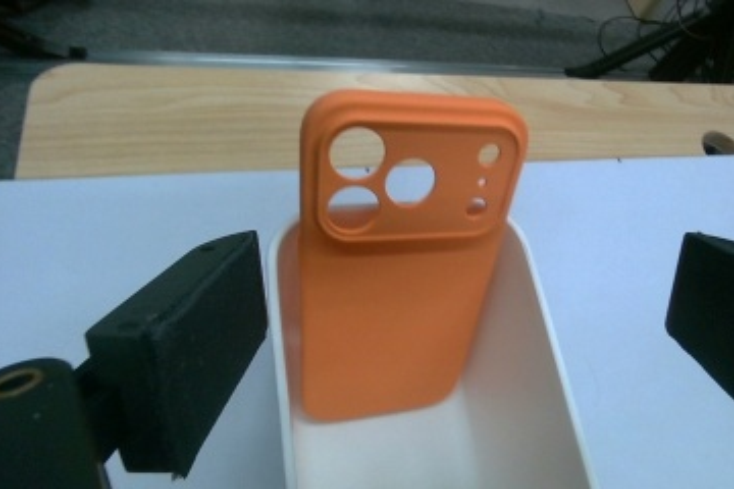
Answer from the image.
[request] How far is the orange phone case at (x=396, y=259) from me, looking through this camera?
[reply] The depth is 16.3 centimetres.
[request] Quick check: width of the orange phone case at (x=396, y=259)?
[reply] Looks like 7.5 centimetres.
